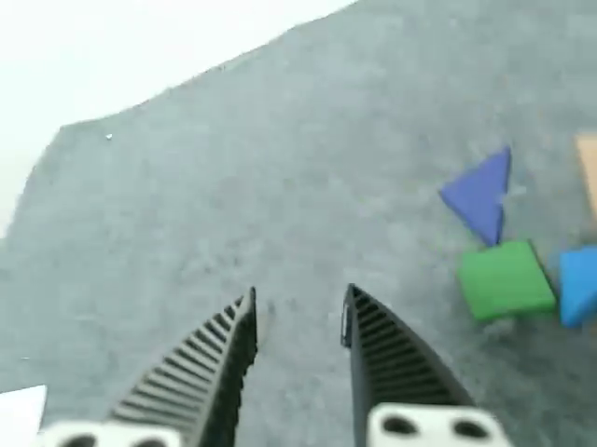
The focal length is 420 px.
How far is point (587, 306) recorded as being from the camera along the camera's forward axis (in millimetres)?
188

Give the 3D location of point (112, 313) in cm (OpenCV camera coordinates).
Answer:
(-14.5, 7.0, 33.1)

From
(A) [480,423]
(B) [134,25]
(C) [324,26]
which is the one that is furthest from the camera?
(B) [134,25]

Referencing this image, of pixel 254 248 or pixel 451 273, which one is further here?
pixel 254 248

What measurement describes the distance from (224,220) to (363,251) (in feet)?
0.390

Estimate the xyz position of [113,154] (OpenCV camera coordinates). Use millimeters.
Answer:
(-192, -73, 441)

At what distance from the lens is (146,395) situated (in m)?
0.083

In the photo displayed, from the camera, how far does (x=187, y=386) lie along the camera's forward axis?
8.6 centimetres

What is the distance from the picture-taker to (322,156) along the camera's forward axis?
1.030 feet

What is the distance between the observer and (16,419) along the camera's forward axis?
0.318 meters

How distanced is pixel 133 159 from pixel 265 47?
171 mm

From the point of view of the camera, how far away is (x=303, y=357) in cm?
24.7

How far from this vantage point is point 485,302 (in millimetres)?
208

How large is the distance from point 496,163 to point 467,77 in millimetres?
79

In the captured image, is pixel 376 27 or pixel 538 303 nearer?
pixel 538 303

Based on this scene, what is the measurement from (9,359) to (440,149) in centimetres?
38.3

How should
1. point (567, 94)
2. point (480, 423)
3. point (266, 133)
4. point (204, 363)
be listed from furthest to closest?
1. point (266, 133)
2. point (567, 94)
3. point (204, 363)
4. point (480, 423)

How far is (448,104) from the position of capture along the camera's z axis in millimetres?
287

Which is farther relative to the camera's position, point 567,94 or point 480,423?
point 567,94

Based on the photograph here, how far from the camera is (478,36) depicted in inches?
11.98

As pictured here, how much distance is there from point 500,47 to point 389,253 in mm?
168

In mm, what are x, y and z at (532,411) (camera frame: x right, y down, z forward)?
(105, 84, 190)

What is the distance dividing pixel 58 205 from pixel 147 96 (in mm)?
159
